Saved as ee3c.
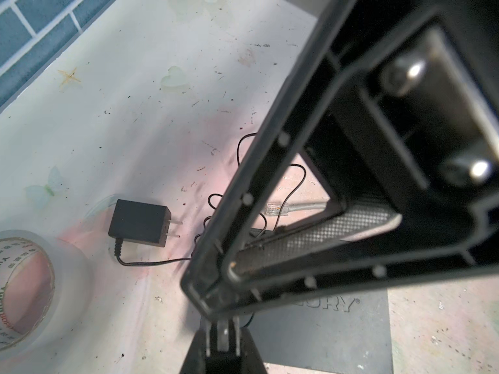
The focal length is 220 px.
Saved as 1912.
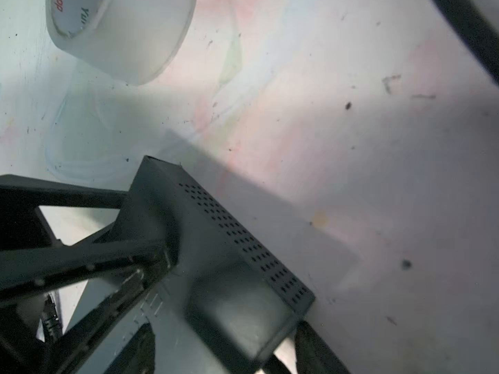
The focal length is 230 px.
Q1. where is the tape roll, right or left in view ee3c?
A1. left

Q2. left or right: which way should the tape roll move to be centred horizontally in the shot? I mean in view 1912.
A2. right

